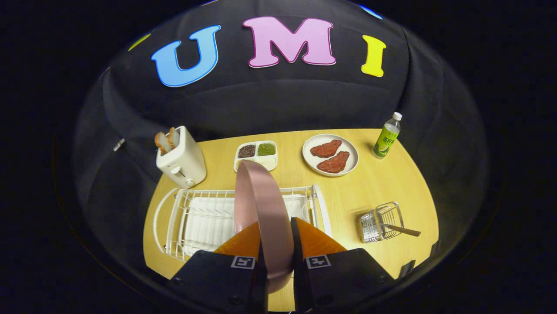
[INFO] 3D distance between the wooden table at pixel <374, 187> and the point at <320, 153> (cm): 23.3
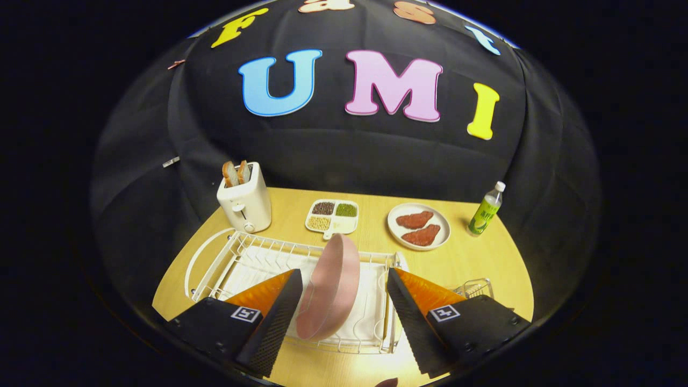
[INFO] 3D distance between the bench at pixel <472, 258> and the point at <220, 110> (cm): 110.0
